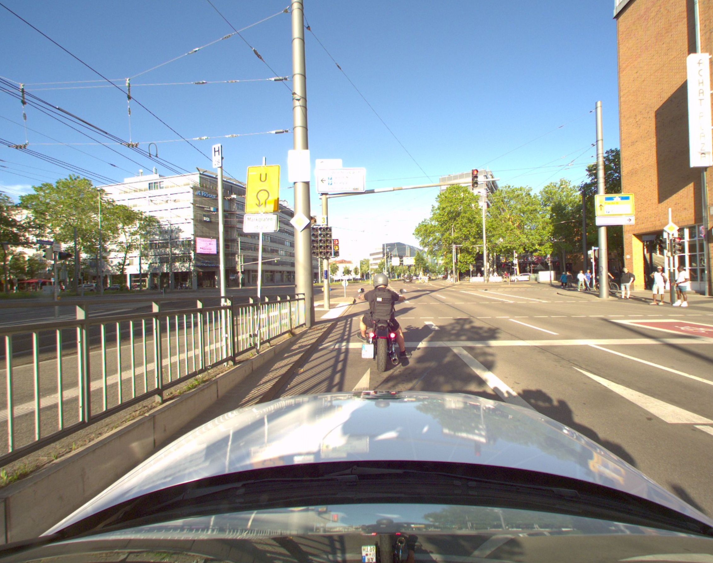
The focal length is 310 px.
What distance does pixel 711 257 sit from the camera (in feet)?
48.6

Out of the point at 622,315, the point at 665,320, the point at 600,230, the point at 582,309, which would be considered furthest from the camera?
the point at 600,230

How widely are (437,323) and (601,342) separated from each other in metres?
4.25

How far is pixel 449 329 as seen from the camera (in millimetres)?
8559

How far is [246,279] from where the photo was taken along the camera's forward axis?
7977cm

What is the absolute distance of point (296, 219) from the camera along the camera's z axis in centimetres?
890

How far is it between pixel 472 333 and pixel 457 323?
169cm

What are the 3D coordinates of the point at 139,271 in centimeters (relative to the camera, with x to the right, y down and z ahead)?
(-4827, -217, 7117)

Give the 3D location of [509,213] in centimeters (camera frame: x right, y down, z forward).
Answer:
(3049, -1342, 5881)

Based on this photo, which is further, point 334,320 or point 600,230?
point 600,230

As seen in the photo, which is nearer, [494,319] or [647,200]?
[494,319]

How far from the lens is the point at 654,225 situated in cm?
1803

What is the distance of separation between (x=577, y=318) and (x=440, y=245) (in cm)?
5597

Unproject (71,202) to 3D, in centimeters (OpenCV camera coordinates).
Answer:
(-4521, -1251, 5114)

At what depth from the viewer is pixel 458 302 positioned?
675 inches

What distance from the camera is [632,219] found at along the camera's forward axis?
16845 mm

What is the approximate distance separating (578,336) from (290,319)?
22.7 feet

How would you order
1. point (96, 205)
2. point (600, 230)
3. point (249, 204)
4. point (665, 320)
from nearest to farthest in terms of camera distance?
point (249, 204) → point (665, 320) → point (600, 230) → point (96, 205)

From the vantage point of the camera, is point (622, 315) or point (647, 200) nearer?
point (622, 315)

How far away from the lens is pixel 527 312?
39.1ft

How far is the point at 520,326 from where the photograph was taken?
342 inches

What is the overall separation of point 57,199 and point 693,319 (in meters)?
82.4

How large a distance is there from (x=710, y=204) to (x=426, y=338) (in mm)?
18980
